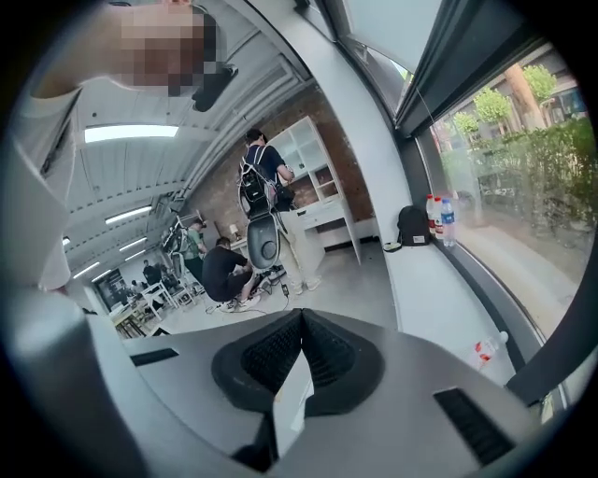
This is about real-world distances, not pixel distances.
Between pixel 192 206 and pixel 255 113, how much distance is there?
11.013 feet

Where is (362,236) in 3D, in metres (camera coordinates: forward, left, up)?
(2.052, -0.938, 0.049)

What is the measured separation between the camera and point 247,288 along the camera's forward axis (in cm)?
160.7

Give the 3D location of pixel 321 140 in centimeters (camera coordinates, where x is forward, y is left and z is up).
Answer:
(169.1, -28.9, 137.7)

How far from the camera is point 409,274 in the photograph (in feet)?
1.82

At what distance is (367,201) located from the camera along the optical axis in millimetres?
1865

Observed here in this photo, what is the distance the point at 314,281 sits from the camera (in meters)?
1.53

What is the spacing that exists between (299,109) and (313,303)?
2.66 m

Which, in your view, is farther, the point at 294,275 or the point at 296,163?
the point at 296,163

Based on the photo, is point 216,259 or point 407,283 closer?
point 407,283

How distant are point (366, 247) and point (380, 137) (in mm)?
1504

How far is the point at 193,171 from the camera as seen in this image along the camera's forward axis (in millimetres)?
2461

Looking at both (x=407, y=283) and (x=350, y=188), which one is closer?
(x=407, y=283)

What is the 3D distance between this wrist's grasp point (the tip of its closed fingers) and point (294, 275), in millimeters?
1494

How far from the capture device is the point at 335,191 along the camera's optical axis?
1949mm

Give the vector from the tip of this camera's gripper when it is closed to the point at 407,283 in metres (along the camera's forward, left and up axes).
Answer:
(0.411, -0.479, -0.140)

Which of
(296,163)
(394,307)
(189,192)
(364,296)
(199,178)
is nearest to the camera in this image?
(394,307)

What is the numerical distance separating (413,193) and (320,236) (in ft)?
5.56

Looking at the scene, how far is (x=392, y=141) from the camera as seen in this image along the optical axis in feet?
2.10

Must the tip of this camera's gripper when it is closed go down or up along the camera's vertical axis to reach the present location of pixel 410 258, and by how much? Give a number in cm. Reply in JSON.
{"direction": "down", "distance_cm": 4.9}

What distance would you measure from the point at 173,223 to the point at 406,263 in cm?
642.3

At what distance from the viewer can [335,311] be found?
3.540 feet

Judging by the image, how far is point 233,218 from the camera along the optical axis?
3071mm

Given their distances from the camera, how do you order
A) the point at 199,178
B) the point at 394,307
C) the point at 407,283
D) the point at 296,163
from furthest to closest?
the point at 199,178 → the point at 296,163 → the point at 394,307 → the point at 407,283

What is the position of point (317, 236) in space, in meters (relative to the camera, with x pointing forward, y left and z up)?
(2.252, -0.263, 0.051)

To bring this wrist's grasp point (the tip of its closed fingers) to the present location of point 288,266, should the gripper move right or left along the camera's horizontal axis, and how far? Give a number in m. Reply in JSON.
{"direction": "left", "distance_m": 0.135}

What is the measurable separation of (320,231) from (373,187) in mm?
1520
